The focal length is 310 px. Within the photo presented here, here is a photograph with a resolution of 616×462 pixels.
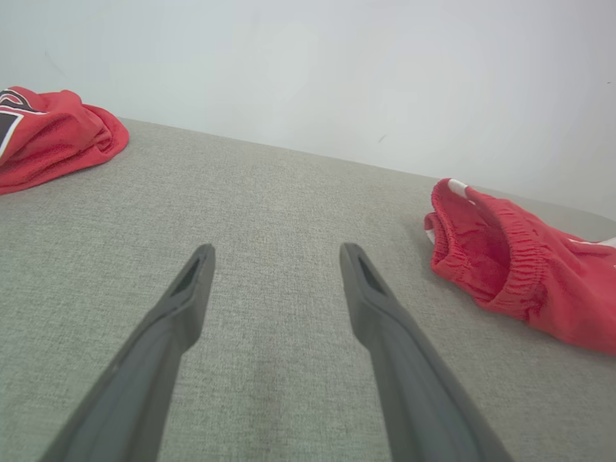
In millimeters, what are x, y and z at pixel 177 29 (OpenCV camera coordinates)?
(-208, -323, 486)

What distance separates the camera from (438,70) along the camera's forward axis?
58.1 centimetres

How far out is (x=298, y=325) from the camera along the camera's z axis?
7.44 inches

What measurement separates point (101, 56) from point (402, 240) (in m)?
0.556

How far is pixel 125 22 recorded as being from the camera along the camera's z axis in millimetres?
469

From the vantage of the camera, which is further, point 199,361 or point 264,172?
point 264,172

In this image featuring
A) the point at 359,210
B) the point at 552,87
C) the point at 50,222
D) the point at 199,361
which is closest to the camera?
the point at 199,361

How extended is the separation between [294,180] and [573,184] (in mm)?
731

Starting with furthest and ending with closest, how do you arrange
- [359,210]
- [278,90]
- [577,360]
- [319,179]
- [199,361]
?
[278,90] > [319,179] > [359,210] > [577,360] > [199,361]

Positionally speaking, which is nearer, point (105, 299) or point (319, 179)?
point (105, 299)

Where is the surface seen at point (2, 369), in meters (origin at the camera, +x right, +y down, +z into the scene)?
(-0.144, 0.066, 0.126)

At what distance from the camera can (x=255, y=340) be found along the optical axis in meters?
0.174

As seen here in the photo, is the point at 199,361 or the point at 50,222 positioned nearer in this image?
the point at 199,361

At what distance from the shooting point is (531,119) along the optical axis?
2.137 ft

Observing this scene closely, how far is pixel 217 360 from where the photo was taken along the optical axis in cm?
15.9

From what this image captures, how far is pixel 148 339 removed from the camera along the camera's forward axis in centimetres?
6.6

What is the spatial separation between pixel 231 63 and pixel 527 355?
55.3cm

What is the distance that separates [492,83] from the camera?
0.605 meters

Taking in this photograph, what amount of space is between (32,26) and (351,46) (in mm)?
519

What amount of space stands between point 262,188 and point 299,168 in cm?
8.6

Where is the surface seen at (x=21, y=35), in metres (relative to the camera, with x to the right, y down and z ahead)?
(-0.460, -0.319, 0.449)

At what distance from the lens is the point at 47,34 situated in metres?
0.456

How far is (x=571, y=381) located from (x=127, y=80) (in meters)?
0.674
